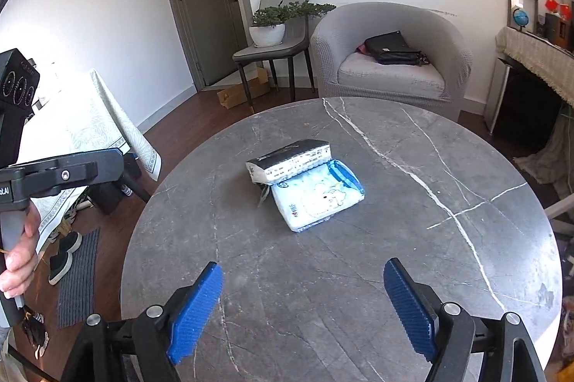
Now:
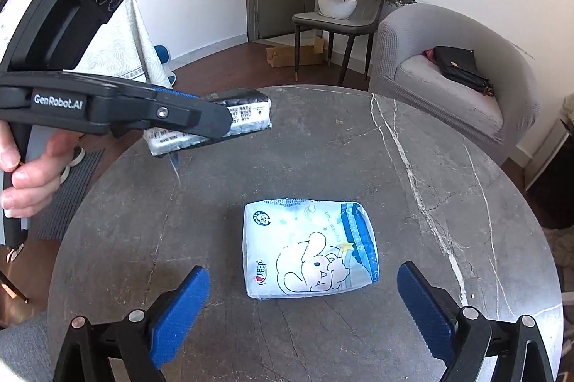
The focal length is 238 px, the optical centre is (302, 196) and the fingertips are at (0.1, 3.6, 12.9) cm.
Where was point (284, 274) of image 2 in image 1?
[309, 206]
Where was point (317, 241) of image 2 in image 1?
[320, 187]
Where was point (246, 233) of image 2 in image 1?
[276, 195]
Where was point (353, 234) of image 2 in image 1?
[340, 176]
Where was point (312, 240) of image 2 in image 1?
[317, 188]
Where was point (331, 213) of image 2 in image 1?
[322, 171]
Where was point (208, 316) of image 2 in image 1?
[269, 257]
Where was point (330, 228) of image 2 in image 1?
[325, 179]
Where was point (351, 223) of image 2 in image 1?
[336, 172]
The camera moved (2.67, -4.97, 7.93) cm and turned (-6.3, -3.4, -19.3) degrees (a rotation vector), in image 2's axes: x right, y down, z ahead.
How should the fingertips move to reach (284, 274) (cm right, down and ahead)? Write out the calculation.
Match in image 1: (309, 206)
Lens distortion: small
Without the rotation = (309, 206) rotated by (6.3, 3.4, 19.3) degrees = (324, 184)
Shift in y = 184 - 274 = -90 px
Pixels from centre = 184 - 196 = -12 px
Depth = (focal length * move down - pixels from centre * move ahead) / shift = (238 * (-4.97) - (-12) * 7.93) / (-90) = (-1182.86 - (-95.16)) / (-90) = -1087.7 / (-90) = 12.1 cm
Right of the camera ~ -0.9 cm
Down from the camera ~ 4.1 cm
Offset = (right, down, depth) - fingertips = (-0.9, 4.1, 12.1) - (0.1, 3.6, 12.9) = (-1.0, 0.5, -0.8) cm
Would closing now pinch that exact spot? yes
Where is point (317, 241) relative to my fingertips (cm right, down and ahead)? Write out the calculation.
Match in image 1: (320, 187)
Lens distortion: small
Without the rotation = (320, 187) rotated by (6.3, 3.4, 19.3) degrees = (341, 170)
Shift in y = 170 - 241 = -71 px
Pixels from centre = 170 - 196 = -26 px
Depth = (focal length * move down - pixels from centre * move ahead) / shift = (238 * (-4.97) - (-26) * 7.93) / (-71) = (-1182.86 - (-206.18)) / (-71) = -976.68 / (-71) = 13.8 cm
Right of the camera = (x - centre x) * depth / focal length = (317 - 302) * 13.8 / 238 = 0.9 cm
Down from the camera = (y - centre y) * depth / focal length = (241 - 196) * 13.8 / 238 = 2.6 cm
Offset = (right, down, depth) - fingertips = (0.9, 2.6, 13.8) - (0.1, 3.6, 12.9) = (0.8, -1.0, 0.9) cm
Would closing now pinch that exact spot? maybe
